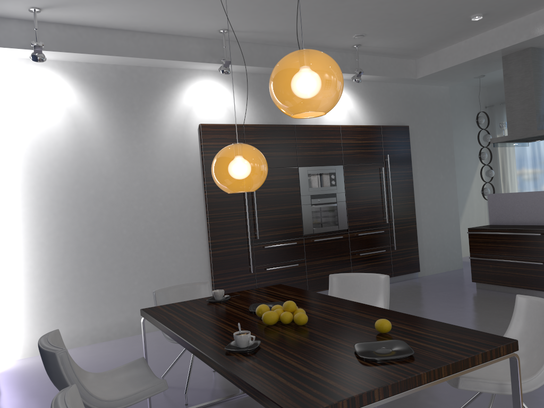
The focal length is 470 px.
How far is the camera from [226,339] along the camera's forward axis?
2.37 meters

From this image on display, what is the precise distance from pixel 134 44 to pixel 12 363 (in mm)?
3657

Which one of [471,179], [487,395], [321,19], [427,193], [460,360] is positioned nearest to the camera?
[460,360]

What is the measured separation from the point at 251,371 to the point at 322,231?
16.4ft

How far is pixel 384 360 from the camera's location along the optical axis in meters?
1.90

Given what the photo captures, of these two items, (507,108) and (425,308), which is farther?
(507,108)

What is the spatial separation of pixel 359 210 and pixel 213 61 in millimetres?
3071

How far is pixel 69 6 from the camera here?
15.0 feet

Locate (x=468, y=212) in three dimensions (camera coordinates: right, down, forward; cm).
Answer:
(405, 17, 969)

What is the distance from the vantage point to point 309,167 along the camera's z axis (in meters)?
6.74

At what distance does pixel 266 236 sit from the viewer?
20.9 ft

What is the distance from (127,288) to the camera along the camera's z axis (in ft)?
18.1

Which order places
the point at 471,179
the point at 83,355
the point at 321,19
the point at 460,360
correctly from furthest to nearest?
the point at 471,179 → the point at 321,19 → the point at 83,355 → the point at 460,360

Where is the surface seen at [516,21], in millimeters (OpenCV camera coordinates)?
(3100, -2317, 5982)

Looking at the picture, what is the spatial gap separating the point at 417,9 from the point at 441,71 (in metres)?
2.02

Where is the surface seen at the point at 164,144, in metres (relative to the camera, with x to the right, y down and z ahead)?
(-1.32, -0.73, 5.79)

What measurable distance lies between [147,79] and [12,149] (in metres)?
1.71

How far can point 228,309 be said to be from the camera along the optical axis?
3019 mm

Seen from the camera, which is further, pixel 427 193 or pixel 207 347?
pixel 427 193

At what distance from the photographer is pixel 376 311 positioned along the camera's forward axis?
2.68 m

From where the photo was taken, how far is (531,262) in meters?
5.79

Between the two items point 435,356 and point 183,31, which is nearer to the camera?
point 435,356

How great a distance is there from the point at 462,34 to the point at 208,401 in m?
5.64
